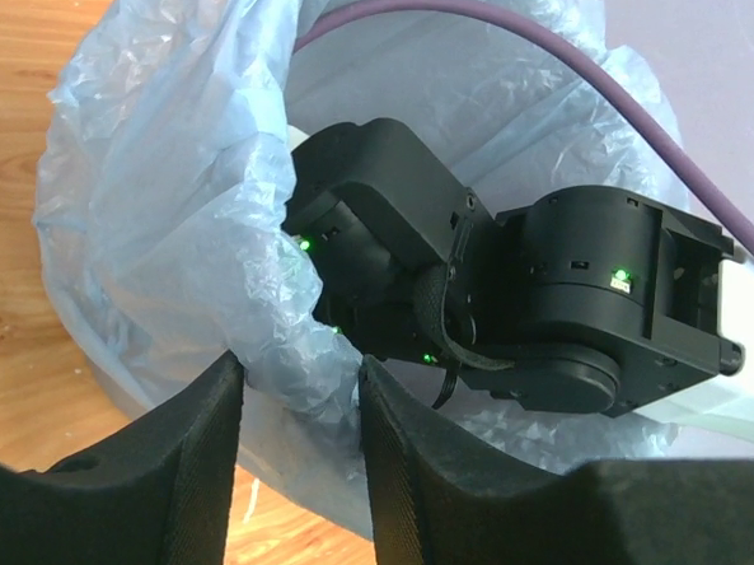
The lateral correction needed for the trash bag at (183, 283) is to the left.
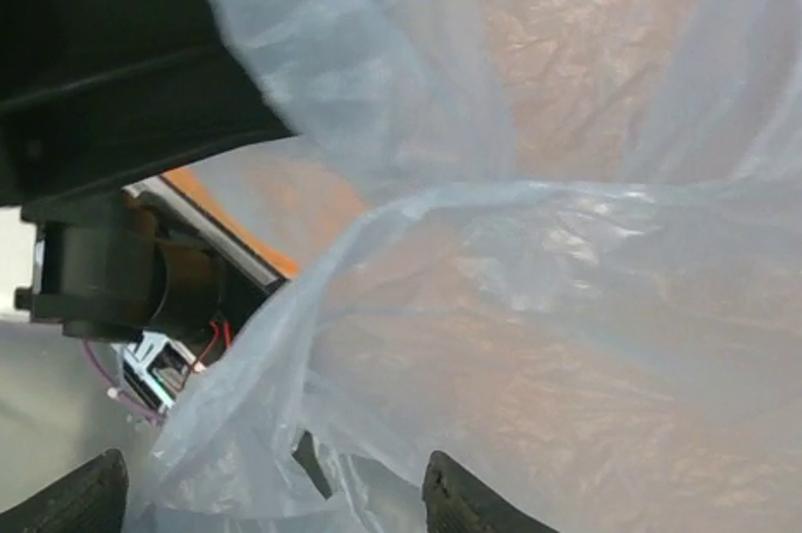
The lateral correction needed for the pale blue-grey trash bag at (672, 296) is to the right.
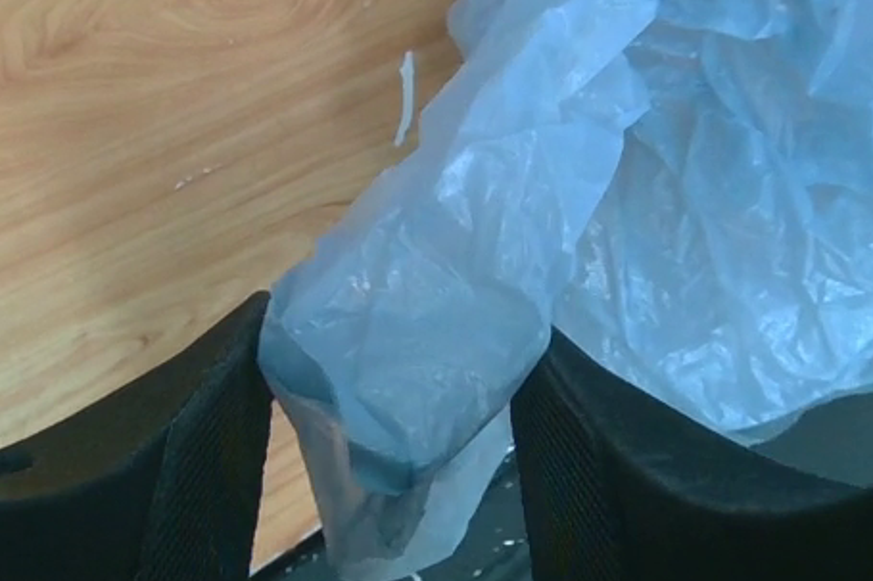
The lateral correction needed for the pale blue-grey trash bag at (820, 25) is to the right.
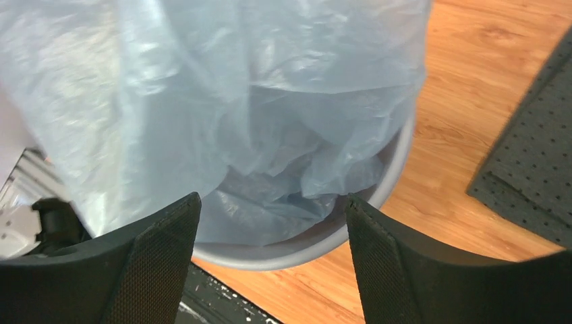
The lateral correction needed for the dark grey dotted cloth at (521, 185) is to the right.
